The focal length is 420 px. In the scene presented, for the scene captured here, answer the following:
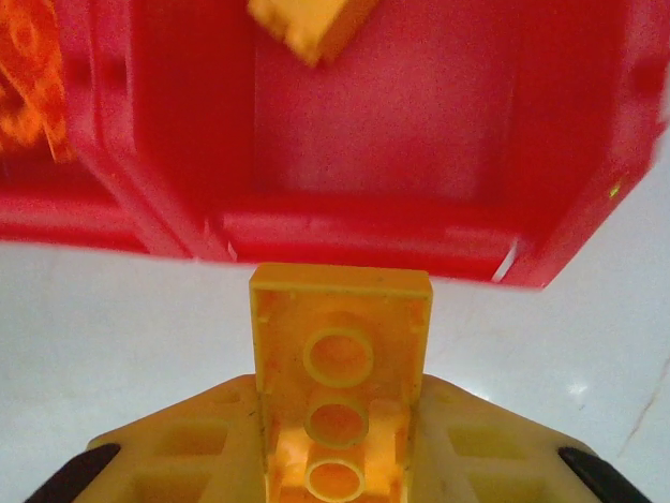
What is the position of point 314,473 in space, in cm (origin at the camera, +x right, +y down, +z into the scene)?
(-0.4, 4.5, 8.4)

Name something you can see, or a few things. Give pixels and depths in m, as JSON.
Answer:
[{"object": "yellow lego", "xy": [340, 357], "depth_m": 0.077}]

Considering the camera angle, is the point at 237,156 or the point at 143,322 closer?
the point at 237,156

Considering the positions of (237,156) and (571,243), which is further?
(237,156)

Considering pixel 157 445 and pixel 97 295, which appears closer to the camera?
pixel 157 445

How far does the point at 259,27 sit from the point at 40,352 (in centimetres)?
19.0

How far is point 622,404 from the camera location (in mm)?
168

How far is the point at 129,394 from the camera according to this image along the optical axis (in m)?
0.21

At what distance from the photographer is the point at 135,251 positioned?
0.15 metres

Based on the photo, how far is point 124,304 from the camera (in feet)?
0.65

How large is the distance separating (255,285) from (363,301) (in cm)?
1.9

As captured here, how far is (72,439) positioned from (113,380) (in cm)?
4.6

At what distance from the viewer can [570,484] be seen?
0.182 feet

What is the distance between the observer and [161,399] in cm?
20.4

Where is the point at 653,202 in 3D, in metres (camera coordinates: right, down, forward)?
(0.115, -0.018, 0.152)

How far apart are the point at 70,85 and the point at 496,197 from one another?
0.450 ft

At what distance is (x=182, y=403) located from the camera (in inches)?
3.06

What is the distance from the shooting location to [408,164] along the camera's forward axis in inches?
6.30
